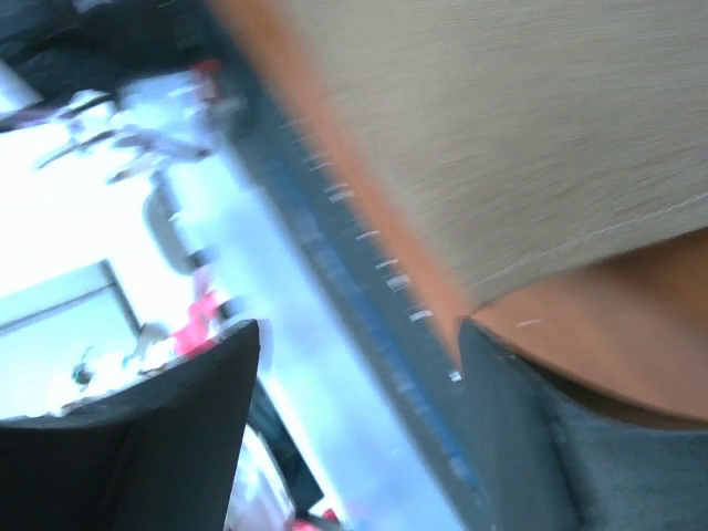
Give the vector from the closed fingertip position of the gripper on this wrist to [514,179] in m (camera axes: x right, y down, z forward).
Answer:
(0.062, -0.055, 0.023)

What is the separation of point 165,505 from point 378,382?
28.8 centimetres

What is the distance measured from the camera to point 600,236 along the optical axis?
0.499 ft

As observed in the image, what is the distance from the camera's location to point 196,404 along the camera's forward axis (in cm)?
9.4

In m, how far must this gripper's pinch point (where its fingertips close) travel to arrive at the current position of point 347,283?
0.187

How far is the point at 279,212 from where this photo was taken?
394 millimetres

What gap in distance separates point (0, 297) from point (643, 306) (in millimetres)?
2746

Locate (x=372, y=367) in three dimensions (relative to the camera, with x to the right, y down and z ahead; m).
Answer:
(0.008, 0.078, 0.359)

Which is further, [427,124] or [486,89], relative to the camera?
[427,124]

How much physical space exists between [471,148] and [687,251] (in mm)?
88

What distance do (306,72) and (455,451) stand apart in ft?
0.884

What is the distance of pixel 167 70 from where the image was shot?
34.9 cm

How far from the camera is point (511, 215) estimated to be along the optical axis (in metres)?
0.182

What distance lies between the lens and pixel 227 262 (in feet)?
2.198

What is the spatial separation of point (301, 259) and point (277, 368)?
34.4 centimetres

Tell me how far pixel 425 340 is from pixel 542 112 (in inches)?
6.40

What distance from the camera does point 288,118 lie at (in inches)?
12.41

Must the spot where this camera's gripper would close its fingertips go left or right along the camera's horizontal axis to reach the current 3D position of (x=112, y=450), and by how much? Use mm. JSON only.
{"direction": "left", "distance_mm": 35}

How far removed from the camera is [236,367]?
12.2 cm

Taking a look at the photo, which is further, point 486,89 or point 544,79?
point 486,89

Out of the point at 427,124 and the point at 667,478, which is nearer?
the point at 667,478

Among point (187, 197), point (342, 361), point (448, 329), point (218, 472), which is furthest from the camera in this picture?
point (187, 197)

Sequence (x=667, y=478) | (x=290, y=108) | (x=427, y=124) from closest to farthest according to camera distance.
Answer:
(x=667, y=478) → (x=427, y=124) → (x=290, y=108)

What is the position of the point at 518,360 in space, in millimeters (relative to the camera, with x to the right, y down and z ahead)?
(36, 20, 101)

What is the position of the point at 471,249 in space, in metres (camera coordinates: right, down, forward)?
(0.053, -0.011, 0.210)

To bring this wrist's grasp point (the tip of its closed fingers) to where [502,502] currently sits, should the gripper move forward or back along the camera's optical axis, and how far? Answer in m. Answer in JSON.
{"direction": "back", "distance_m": 0.043}

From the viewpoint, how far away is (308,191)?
33.1 cm
